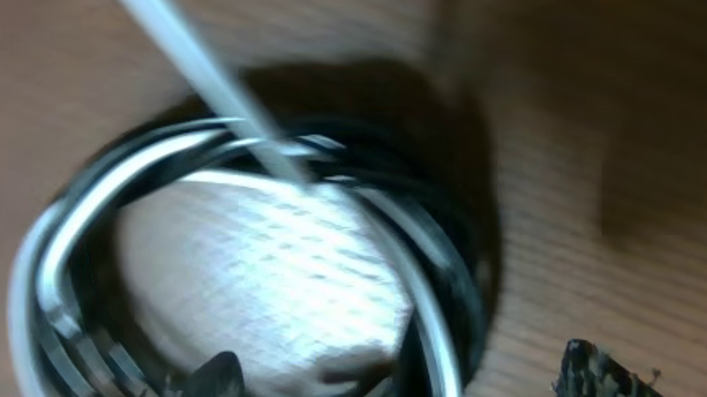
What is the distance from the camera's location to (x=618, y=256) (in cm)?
11.3

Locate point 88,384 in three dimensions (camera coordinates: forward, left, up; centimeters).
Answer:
(14.8, 7.3, -5.1)

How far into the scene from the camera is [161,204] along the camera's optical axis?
14.0 cm

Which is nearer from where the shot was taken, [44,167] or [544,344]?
[544,344]

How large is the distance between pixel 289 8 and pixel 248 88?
2.0 cm

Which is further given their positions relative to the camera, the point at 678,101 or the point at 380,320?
the point at 380,320

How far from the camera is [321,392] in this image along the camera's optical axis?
146mm

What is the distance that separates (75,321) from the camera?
5.69 inches

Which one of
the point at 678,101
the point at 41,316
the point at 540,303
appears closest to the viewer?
the point at 678,101

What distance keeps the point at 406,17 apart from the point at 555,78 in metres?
0.033

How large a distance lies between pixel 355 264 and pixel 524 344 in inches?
1.80

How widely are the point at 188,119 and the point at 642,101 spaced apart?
0.331 feet

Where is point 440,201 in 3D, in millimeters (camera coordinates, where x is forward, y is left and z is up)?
(114, -19, -1)

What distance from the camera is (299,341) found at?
142mm

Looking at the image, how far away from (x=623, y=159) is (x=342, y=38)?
65mm

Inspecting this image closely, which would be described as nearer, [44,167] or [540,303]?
[540,303]

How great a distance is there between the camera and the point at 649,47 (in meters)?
0.099

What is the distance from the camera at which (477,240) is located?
119mm

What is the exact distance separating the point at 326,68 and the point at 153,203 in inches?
2.34

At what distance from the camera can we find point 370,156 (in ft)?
0.378

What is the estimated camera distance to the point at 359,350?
13.9cm

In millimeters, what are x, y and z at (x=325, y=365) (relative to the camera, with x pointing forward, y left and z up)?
(143, 7, -45)

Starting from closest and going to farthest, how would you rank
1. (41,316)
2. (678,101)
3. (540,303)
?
(678,101), (540,303), (41,316)
